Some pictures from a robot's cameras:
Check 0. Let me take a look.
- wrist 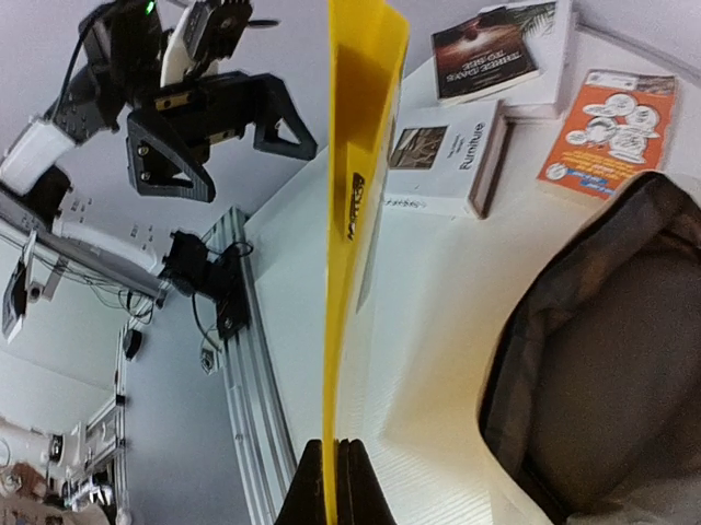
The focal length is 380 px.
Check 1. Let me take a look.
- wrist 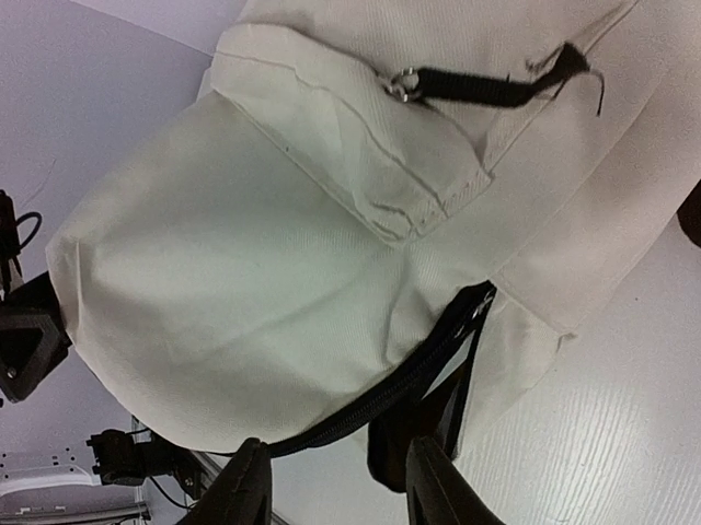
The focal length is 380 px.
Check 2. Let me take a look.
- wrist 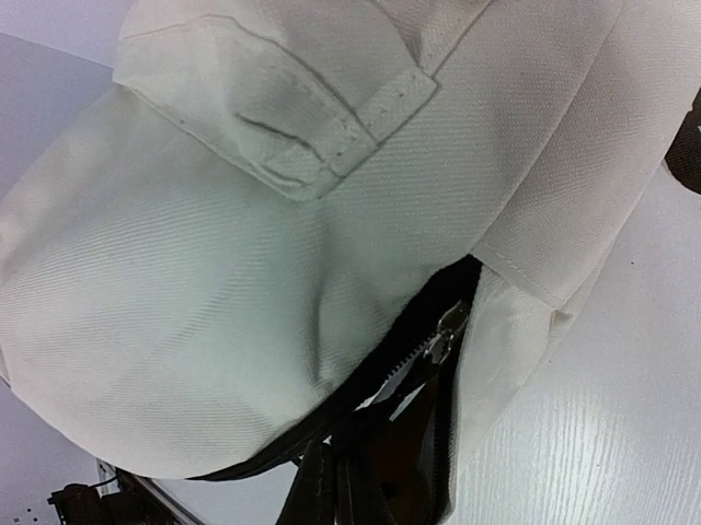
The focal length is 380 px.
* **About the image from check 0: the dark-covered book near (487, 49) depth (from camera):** 47.5 cm
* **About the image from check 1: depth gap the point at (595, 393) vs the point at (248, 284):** 4.4 cm
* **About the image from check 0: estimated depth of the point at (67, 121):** 29.4 cm
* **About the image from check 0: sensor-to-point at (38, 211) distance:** 41.5 cm
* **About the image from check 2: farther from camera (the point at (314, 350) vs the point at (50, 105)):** the point at (50, 105)
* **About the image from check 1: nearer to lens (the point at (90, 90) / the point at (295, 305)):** the point at (295, 305)
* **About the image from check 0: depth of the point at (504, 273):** 37.8 cm
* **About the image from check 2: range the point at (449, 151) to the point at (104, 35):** 73.0 cm
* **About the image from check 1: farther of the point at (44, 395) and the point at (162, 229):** the point at (44, 395)
